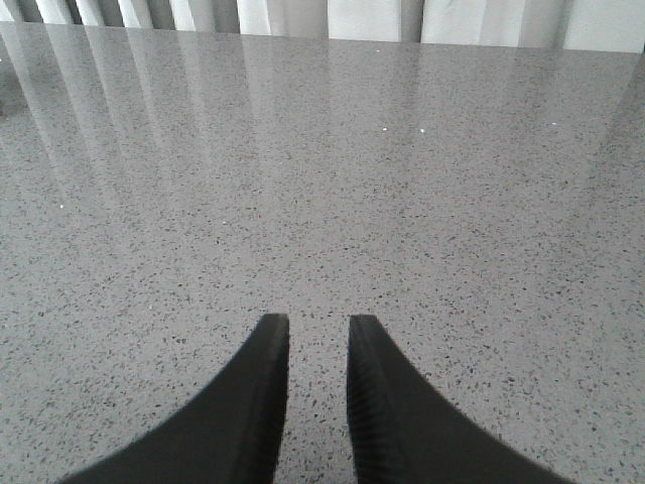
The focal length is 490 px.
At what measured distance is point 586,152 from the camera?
44.2cm

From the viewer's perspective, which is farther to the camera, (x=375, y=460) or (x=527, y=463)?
(x=375, y=460)

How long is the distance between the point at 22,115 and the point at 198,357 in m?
0.40

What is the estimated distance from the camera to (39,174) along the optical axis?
447 mm

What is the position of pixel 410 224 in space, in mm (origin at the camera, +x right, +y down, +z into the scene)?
(65, -6, 379)

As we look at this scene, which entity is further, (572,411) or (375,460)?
(572,411)

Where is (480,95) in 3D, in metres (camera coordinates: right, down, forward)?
(0.165, -0.146, 0.532)

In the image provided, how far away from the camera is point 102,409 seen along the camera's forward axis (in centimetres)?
27.2

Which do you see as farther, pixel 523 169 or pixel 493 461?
pixel 523 169

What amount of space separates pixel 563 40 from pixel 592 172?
280 mm

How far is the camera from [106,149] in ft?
1.56

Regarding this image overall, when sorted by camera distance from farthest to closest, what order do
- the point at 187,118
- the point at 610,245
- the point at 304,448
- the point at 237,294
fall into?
1. the point at 187,118
2. the point at 610,245
3. the point at 237,294
4. the point at 304,448

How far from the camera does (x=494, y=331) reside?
303 millimetres

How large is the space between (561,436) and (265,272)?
20.1cm

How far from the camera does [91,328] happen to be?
315mm

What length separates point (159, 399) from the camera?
0.897 ft

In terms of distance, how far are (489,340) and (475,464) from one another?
0.826 feet

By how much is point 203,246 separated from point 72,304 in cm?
9.3

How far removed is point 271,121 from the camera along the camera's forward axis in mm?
506

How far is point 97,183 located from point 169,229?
10.1 cm

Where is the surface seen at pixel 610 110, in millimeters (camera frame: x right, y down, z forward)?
(284, -121, 498)

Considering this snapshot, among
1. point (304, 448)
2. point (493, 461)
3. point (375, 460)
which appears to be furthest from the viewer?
point (304, 448)

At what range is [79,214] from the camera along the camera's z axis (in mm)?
403
